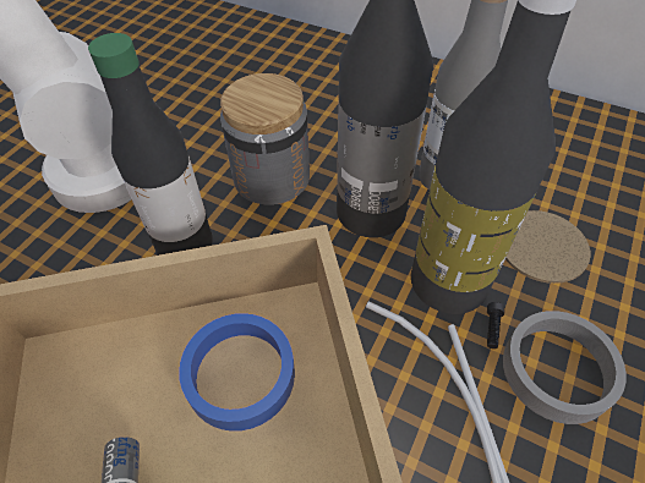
d(the bolt near [495, 323], the jar near [266, 137]) - 27.2 centimetres
d(the point at [179, 218], the point at [264, 344]) - 13.9 centimetres
d(the point at [153, 317], the point at [302, 432]) - 17.8 centimetres
d(the point at [78, 98], the point at [9, 272]) - 19.7 centimetres
the jar near [266, 137] distance from lens - 48.9 centimetres
depth of the bolt near [495, 323] - 46.6 centimetres
camera distance the point at [9, 272] minus the point at [449, 253] - 10.1 centimetres
the point at [264, 344] depth value - 46.6 centimetres
